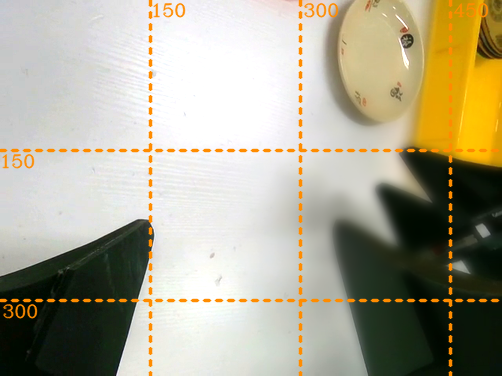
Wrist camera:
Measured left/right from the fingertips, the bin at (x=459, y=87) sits 269 millimetres to the right.
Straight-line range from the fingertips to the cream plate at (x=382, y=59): 340 millimetres.
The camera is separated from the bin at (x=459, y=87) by 387 millimetres.
